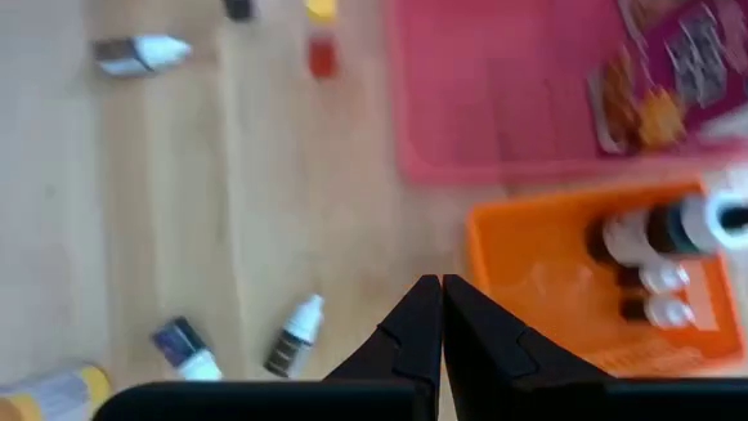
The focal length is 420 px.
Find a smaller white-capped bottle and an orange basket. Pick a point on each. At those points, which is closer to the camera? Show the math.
Smaller white-capped bottle: pixel (299, 332), depth ≈ 23.5 cm
Orange basket: pixel (536, 272), depth ≈ 28.2 cm
Compare the depths: 23.5 < 28.2
Answer: smaller white-capped bottle
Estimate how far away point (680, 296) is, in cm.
26.3
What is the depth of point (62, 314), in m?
0.230
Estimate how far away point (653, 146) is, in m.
0.252
